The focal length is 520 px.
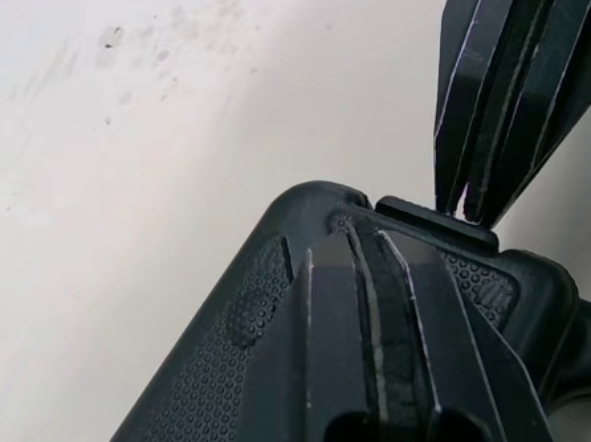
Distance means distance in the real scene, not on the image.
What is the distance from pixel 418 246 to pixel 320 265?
21 mm

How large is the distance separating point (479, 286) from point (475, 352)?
32mm

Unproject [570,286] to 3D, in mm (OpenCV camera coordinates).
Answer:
(50, 12, 89)

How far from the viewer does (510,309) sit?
86mm

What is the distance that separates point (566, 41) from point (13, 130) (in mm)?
289

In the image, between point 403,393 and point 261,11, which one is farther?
point 261,11

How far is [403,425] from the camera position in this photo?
0.053m

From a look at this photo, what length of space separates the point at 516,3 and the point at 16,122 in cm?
28.2

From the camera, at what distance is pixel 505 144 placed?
101 millimetres

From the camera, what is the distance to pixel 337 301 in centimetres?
6.7

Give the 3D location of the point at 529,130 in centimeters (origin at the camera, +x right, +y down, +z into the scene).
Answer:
(4.5, -1.8, 9.8)

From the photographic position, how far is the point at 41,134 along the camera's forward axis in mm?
284

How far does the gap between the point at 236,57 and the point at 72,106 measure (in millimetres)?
98

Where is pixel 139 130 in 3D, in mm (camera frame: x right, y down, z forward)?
(-71, -41, 249)

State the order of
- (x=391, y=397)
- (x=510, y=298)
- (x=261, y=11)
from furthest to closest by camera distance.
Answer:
(x=261, y=11)
(x=510, y=298)
(x=391, y=397)

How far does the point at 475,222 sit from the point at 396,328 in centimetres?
5.3

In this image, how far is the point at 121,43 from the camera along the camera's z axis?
0.304 m

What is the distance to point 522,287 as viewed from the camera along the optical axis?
0.088 m

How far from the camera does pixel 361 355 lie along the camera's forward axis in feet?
0.191

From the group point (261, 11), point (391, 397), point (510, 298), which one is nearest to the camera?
point (391, 397)

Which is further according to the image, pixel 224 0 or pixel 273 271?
pixel 224 0

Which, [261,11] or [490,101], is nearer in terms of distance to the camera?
[490,101]

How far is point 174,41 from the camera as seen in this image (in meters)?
0.281
